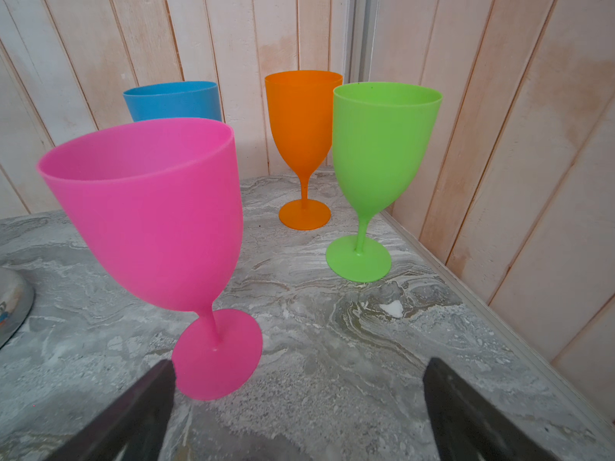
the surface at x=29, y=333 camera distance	9.0 in
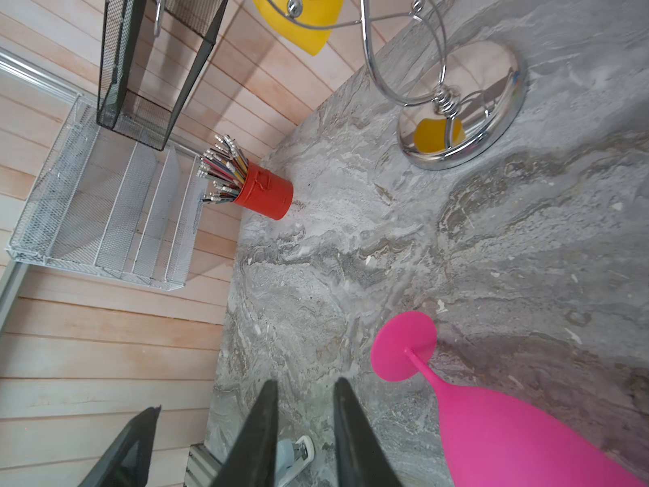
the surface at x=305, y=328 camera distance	17.9 in
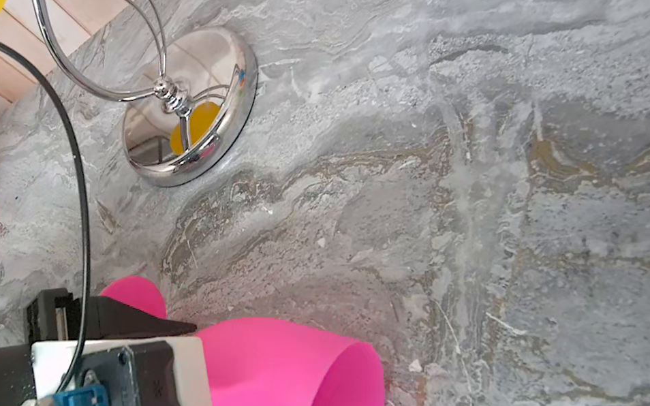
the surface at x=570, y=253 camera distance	10.0 in
